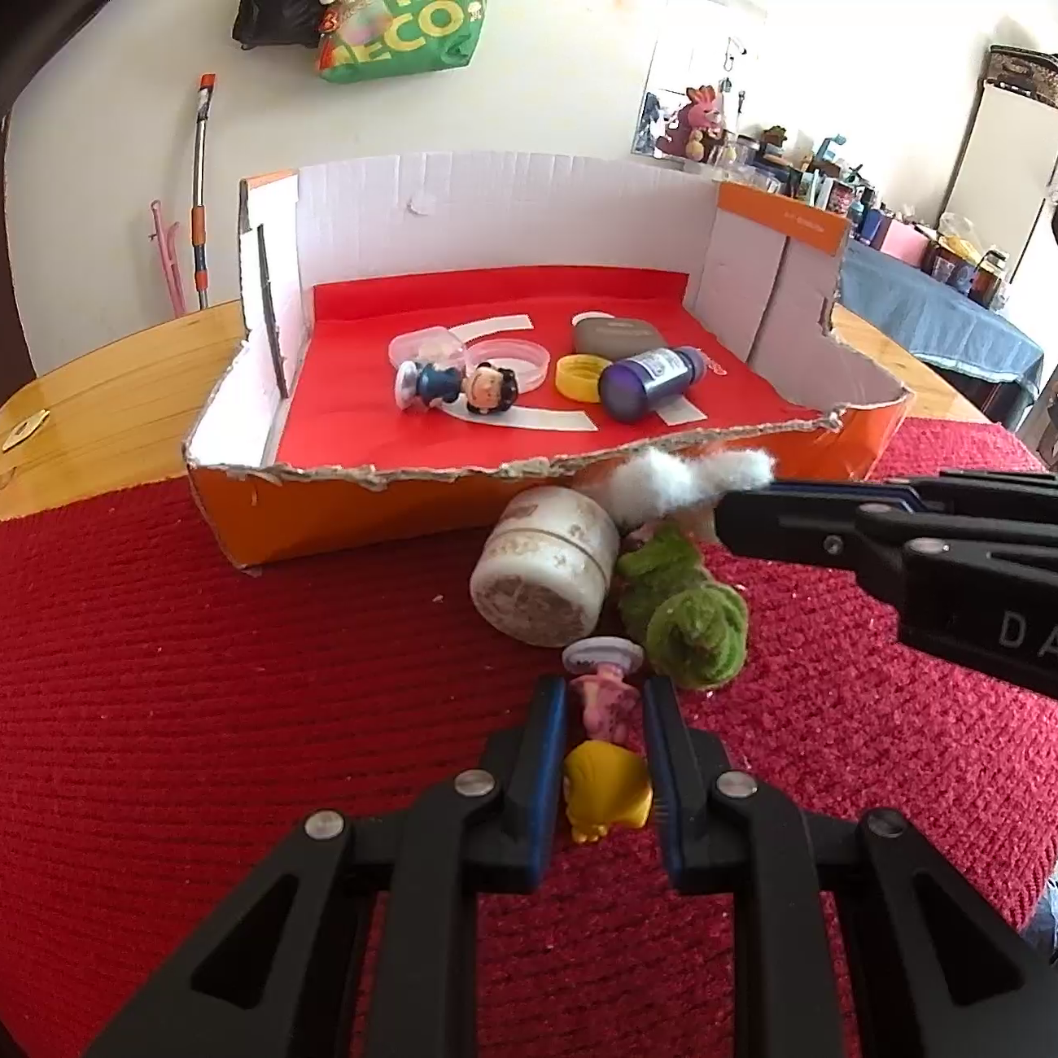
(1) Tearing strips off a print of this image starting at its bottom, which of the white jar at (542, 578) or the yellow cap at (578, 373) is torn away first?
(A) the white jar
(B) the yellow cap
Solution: A
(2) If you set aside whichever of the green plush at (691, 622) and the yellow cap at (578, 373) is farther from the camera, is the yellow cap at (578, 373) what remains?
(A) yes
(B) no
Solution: B
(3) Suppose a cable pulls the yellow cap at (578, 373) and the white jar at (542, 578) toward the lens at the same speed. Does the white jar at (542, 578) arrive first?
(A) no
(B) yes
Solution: B
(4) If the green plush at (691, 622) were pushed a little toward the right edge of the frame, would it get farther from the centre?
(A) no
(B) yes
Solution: B
